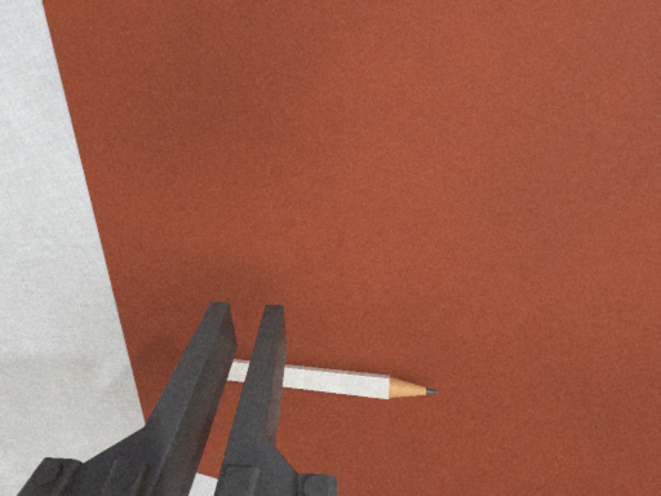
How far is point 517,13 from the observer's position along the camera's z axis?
92 millimetres

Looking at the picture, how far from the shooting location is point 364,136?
0.375 feet

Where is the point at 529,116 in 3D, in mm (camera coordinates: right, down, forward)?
(60, -40, 102)

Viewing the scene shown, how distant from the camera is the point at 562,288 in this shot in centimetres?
12.3

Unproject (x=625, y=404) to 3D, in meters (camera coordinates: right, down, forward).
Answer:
(0.122, 0.065, 0.139)

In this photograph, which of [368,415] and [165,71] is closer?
[165,71]

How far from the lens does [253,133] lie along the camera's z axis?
0.12 metres

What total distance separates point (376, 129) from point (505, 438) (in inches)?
6.11

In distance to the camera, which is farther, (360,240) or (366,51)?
(360,240)

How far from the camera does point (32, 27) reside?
0.12 meters

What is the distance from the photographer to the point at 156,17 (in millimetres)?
112

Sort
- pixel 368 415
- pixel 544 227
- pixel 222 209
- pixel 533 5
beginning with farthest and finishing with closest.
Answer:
pixel 368 415
pixel 222 209
pixel 544 227
pixel 533 5

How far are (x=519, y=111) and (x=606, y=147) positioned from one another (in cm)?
2.8

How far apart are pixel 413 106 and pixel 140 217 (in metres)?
0.12

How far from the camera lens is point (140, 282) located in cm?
16.6

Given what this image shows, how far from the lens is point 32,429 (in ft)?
0.86

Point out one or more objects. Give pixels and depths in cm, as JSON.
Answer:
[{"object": "pencil", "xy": [338, 381], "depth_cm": 15.6}]

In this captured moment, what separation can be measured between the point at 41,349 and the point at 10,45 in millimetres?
174
